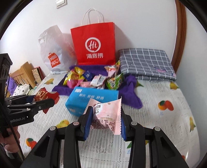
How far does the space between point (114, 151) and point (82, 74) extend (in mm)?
340

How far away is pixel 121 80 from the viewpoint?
32.0 cm

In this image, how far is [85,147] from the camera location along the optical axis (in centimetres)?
16.8

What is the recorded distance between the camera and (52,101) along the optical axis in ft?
0.443

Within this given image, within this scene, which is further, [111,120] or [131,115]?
[131,115]

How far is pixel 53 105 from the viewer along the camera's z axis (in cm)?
13.7

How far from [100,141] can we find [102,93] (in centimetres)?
14.5

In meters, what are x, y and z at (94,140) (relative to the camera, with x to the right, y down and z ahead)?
(-0.029, 0.145, 0.186)

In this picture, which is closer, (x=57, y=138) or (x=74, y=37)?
(x=57, y=138)

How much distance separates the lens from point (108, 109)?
0.101 meters

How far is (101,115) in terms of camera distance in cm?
9.7

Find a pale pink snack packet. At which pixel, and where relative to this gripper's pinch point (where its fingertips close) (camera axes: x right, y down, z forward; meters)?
(104, 113), offset (-0.002, -0.004, -0.031)

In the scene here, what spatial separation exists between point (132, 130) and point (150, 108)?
22.4cm

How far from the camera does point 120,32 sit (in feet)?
1.288

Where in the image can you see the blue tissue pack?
[89, 96]

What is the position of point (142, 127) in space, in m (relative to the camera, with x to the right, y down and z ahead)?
(0.037, 0.040, 0.068)

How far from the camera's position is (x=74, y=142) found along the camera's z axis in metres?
0.051

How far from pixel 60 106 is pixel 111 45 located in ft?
1.212

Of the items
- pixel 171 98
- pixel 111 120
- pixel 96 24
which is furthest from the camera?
pixel 96 24
